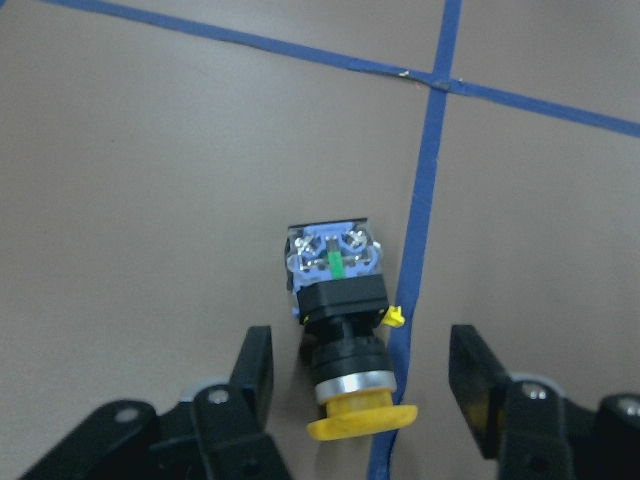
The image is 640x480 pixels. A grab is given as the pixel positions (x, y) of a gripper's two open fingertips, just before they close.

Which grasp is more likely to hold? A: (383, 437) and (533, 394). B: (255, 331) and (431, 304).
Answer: B

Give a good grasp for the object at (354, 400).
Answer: [[268, 340], [423, 317]]

